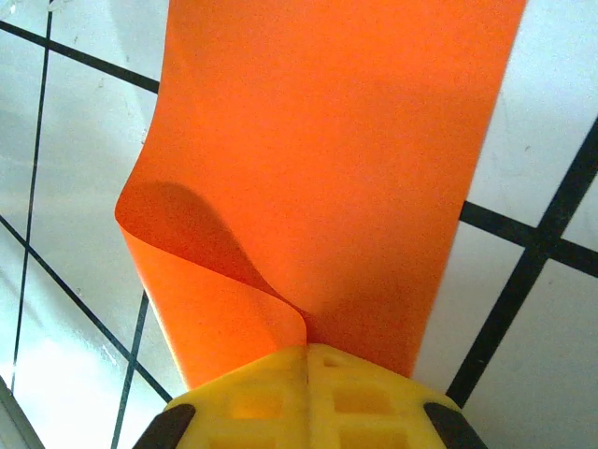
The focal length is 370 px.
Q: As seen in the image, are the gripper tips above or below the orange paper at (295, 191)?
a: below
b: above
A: a: below
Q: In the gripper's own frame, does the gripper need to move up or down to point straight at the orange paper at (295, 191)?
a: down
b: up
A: b: up
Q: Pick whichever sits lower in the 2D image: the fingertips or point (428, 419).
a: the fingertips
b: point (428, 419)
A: b: point (428, 419)
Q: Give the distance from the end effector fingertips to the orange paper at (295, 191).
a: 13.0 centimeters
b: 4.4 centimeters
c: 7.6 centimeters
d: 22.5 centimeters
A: b: 4.4 centimeters
